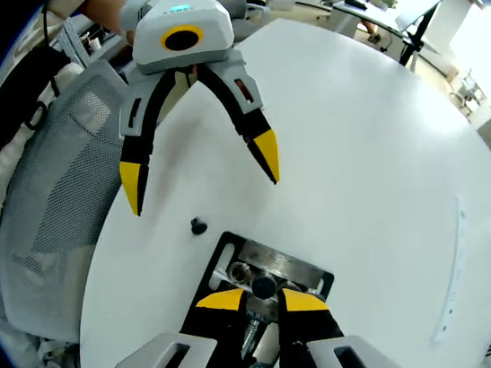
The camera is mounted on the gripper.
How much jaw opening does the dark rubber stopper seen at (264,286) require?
I'd say 1.7 centimeters.
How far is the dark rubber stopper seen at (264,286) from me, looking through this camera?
12.7 centimeters from the camera.
